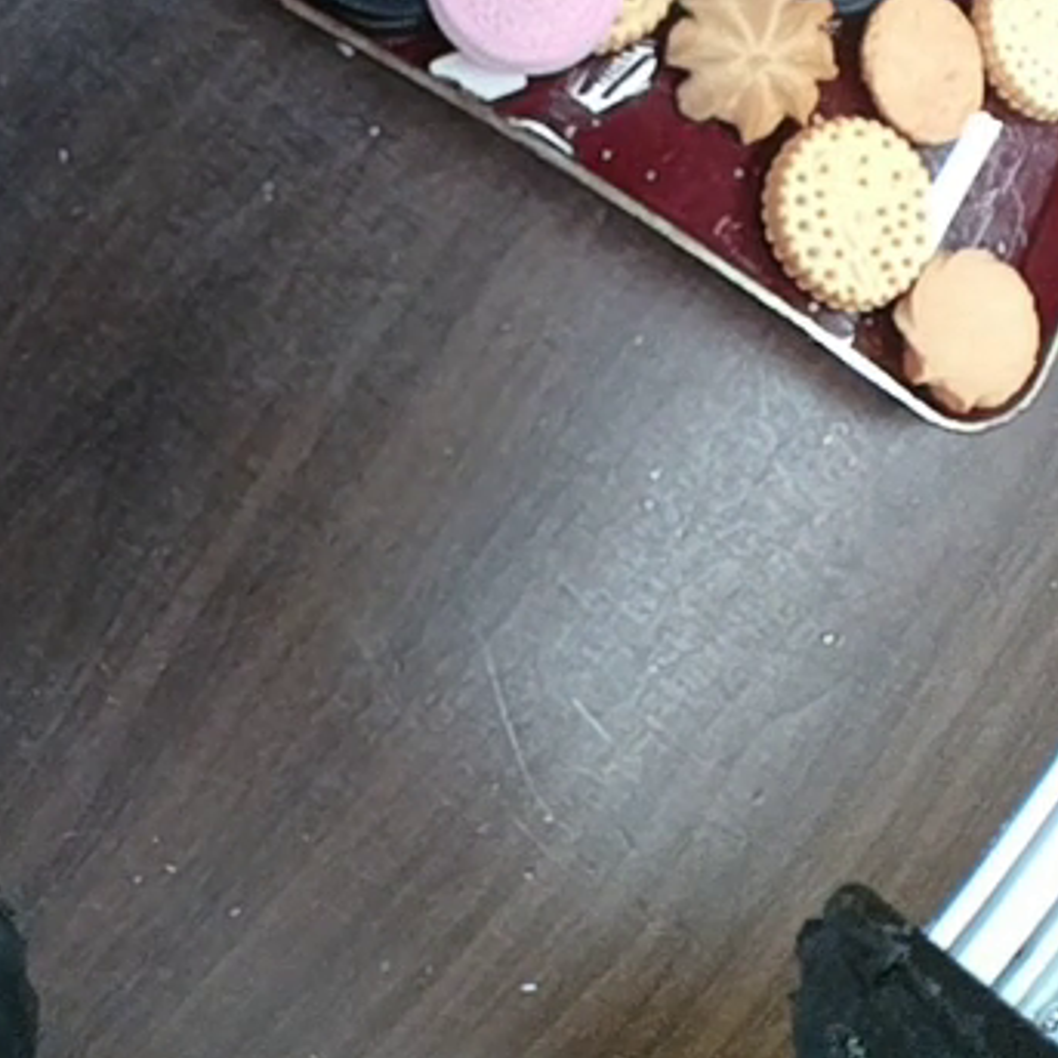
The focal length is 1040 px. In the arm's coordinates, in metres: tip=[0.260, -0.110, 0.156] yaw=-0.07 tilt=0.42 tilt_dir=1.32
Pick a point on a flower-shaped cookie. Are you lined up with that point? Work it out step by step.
Flower-shaped cookie: at (757, 47)
Where the gripper would land: (364, 632)
Gap right in the image ≈ 0.092 m
Gap up in the image ≈ 0.139 m
Image right, in the arm's axes = (cos(yaw), sin(yaw)) = (cos(-0.07), sin(-0.07)) = (0.998, -0.070)
Image up, in the arm's axes = (-sin(yaw), cos(yaw)) = (0.070, 0.998)
Move = gap right * image right + gap up * image up = 0.092 * (0.998, -0.070) + 0.139 * (0.070, 0.998) = (0.102, 0.132) m
Target = tip + move = (0.260, -0.110) + (0.102, 0.132) = (0.362, 0.022) m
Distance to move = sqrt(0.102^2 + 0.132^2) = 0.167 m
Lined up (within 0.02 m)? 0.167 >= 0.02, so no
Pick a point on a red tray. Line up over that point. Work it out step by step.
Red tray: at (680, 177)
Where the gripper would land: (364, 632)
Gap right in the image ≈ 0.077 m
Gap up in the image ≈ 0.110 m
Image right, in the arm's axes = (cos(yaw), sin(yaw)) = (cos(-0.07), sin(-0.07)) = (0.998, -0.070)
Image up, in the arm's axes = (-sin(yaw), cos(yaw)) = (0.070, 0.998)
Move = gap right * image right + gap up * image up = 0.077 * (0.998, -0.070) + 0.110 * (0.070, 0.998) = (0.085, 0.104) m
Target = tip + move = (0.260, -0.110) + (0.085, 0.104) = (0.345, -0.006) m
Distance to move = sqrt(0.085^2 + 0.104^2) = 0.134 m
Lined up before the move (within 0.02 m)? 0.134 >= 0.02, so no
